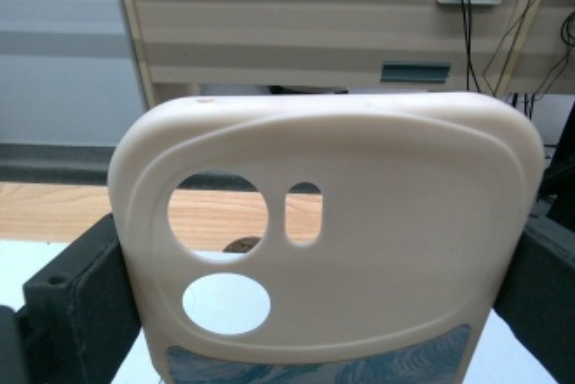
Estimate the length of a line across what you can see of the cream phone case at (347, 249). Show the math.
Actual span ≈ 7.7 cm
Opposite edges: (122, 249), (513, 249)
Span in the image = 513 - 122 = 391 px
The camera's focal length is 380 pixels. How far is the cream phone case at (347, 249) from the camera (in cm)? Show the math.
Depth = focal length · actual span / span in the image = 380 · 7.7 / 391 = 7.5 cm
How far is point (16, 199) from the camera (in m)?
0.35
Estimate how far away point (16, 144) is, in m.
1.48
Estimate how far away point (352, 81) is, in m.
1.27
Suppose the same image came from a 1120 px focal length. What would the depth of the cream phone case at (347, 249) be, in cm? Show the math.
Depth = focal length · actual span / span in the image = 1120 · 7.7 / 391 = 22.1 cm
